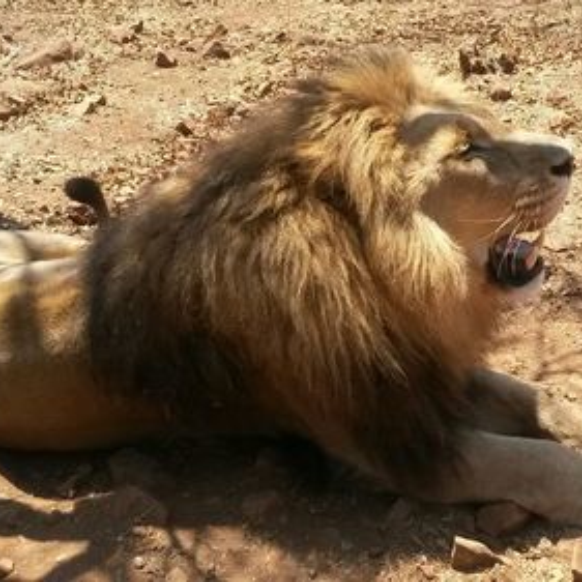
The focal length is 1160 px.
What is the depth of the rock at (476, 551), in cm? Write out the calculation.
Opposite edges: (451, 551), (500, 562)
Real size ≈ 12.0 cm
Size in pixels = √((500 - 451)² + (562 - 551)²) = 50 px
Depth = focal length · real size / size in pixels = 1160 · 12.0 / 50 = 278.4 cm
